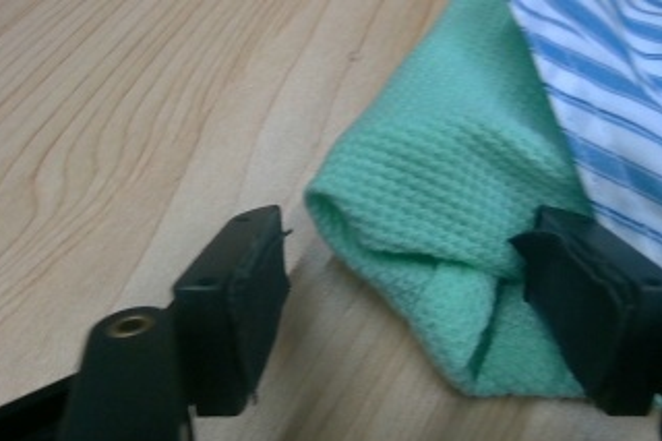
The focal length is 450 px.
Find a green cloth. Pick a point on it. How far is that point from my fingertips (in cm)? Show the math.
Where the fingertips would meet: pixel (416, 256), depth ≈ 11.2 cm
Green cloth: pixel (447, 162), depth ≈ 8.5 cm
Ahead = object depth − fingertip depth = 8.5 − 11.2 = -2.7 cm
Right of the fingertips ≈ 0.4 cm
Down from the fingertips ≈ -1.8 cm
Straight-line distance = √(ahead² + right² + down²) = √((-2.7)² + 0.4² + (-1.8)²) = 3.3 cm
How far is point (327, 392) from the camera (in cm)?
9.9
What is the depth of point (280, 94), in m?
0.131
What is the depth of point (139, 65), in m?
0.135
